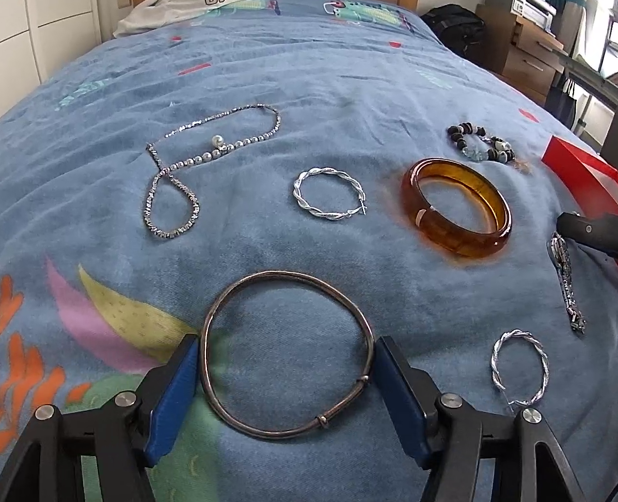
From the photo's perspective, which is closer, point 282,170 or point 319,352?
point 319,352

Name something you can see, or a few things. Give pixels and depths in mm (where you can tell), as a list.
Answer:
- blue bedspread [330,77]: 296 mm
- link bracelet [566,281]
- bead necklace [184,160]
- thin metal bangle [281,274]
- white garment [165,9]
- amber bangle [458,243]

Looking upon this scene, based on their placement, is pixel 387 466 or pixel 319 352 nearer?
pixel 387 466

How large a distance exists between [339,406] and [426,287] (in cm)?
6.8

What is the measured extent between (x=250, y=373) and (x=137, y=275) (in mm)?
67

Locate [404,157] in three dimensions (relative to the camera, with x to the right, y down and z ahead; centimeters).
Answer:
(6.6, -6.4, 19.1)

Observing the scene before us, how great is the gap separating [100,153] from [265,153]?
0.413 feet

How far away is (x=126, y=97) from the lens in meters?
0.246

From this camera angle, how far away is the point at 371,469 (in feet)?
0.267

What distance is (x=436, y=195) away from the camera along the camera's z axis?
0.569 ft

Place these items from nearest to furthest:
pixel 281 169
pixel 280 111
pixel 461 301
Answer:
pixel 461 301 < pixel 281 169 < pixel 280 111

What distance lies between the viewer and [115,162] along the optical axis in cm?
16.5

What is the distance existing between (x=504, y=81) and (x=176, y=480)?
6.498ft

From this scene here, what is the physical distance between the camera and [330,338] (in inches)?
4.44

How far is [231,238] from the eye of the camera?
13.6 cm

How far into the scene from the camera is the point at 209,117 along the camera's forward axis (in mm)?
210

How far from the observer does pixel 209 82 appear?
26.9 cm

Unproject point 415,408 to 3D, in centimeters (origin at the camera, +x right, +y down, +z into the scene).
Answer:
(2.9, 4.2, 6.9)
